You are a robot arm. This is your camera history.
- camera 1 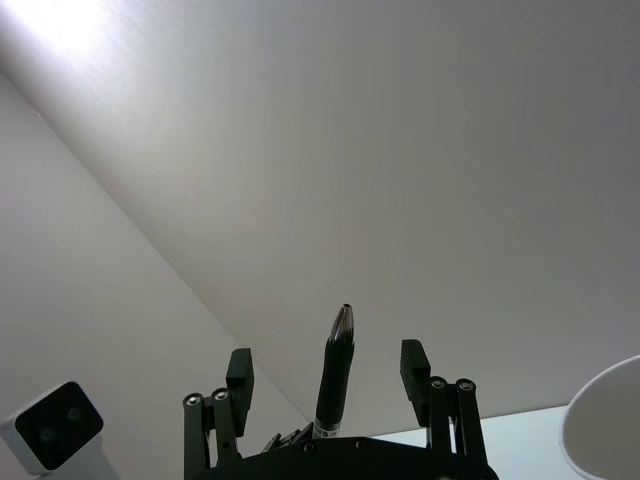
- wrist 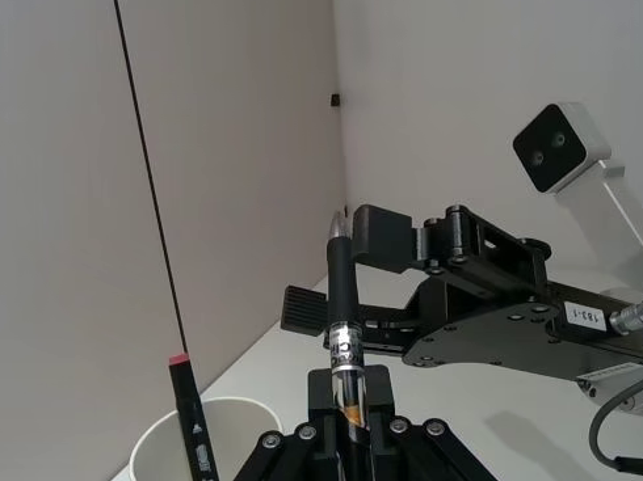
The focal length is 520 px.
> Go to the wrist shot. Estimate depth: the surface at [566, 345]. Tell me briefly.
Somewhere near 8.4 inches.
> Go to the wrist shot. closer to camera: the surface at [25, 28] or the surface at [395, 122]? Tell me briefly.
It's the surface at [25, 28].
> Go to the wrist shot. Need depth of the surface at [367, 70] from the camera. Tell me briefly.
Around 29.2 inches.
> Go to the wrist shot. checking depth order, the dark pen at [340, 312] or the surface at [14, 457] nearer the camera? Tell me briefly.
That would be the dark pen at [340, 312].
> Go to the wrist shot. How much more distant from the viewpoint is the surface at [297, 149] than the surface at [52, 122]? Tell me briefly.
The surface at [297, 149] is farther by 12.6 inches.
